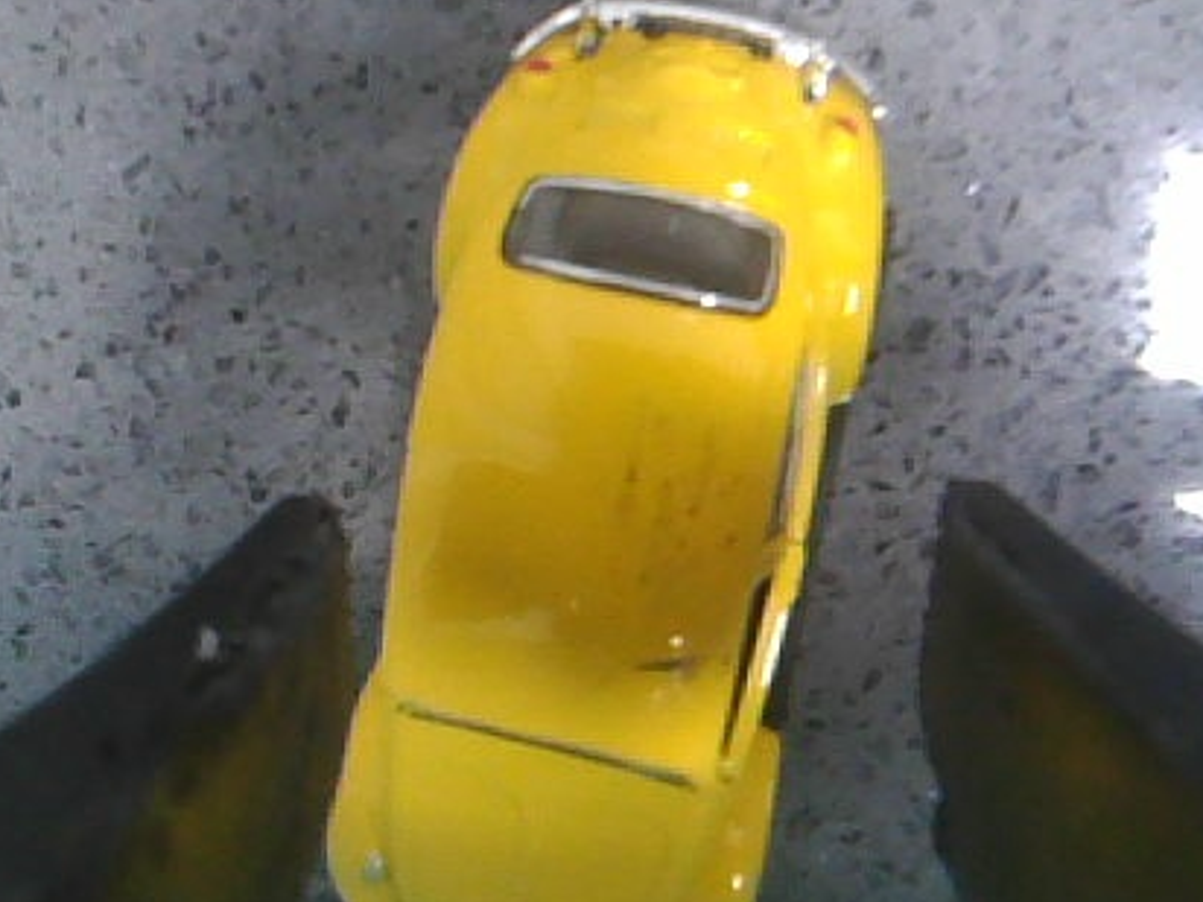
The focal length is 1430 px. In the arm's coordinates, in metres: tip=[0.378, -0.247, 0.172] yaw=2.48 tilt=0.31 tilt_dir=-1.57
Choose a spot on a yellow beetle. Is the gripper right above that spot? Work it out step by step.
Yellow beetle: pixel (658, 252)
Going straight down, the gripper lands at: (653, 584)
Error right in the picture ≈ -0.002 m
Error up in the picture ≈ 0.032 m
Picture right, in the arm's axes = (cos(yaw), sin(yaw)) = (cos(2.48), sin(2.48)) = (-0.789, 0.614)
Picture up, in the arm's axes = (-sin(yaw), cos(yaw)) = (-0.614, -0.789)
Move = error right × picture right + error up × picture up = -0.002 × (-0.789, 0.614) + 0.032 × (-0.614, -0.789) = (-0.018, -0.026) m
Target = tip + move = (0.378, -0.247) + (-0.018, -0.026) = (0.360, -0.273) m
Distance to move = √((-0.018)² + (-0.026)²) = 0.032 m
Lined up (within 0.02 m)? 0.032 ≥ 0.02, so no
